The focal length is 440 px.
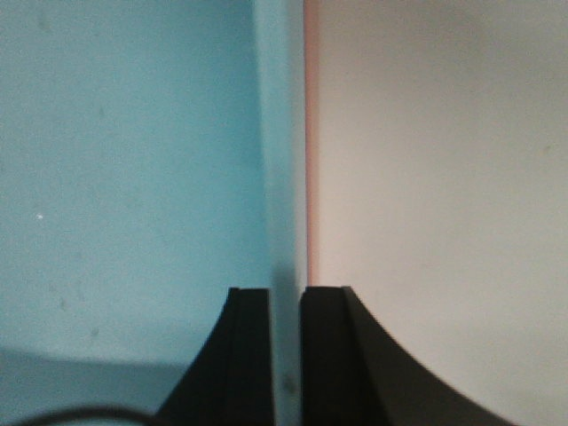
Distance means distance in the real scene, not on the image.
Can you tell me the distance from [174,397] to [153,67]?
150mm

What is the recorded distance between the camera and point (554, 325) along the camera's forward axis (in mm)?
253

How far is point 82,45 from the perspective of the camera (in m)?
0.190

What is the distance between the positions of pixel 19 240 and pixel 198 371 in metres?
0.178

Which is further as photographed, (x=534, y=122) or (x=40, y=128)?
(x=534, y=122)

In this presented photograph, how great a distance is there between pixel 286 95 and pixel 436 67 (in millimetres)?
109

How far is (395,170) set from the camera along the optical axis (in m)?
0.245

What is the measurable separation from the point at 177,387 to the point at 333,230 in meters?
0.176

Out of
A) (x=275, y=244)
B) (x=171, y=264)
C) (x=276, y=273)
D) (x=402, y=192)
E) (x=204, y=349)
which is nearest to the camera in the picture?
(x=204, y=349)

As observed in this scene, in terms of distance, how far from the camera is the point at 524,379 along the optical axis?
0.265m

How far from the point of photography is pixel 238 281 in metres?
0.225

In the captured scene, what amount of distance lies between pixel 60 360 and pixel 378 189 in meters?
0.195

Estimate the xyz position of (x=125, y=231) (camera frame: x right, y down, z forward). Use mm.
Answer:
(-74, 15, 206)

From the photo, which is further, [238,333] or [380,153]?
[380,153]

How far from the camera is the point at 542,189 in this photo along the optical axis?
23.4 centimetres

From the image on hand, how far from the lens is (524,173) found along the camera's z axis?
0.768 feet

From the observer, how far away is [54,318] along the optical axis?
0.228 m

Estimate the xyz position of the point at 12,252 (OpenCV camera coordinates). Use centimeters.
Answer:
(-13.3, 2.7, 21.7)

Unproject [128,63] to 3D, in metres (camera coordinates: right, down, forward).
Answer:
(-0.066, -0.058, 0.189)

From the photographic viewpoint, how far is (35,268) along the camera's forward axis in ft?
0.720

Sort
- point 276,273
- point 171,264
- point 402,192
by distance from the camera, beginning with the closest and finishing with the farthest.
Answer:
point 276,273 < point 171,264 < point 402,192

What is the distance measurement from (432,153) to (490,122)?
3.2 centimetres
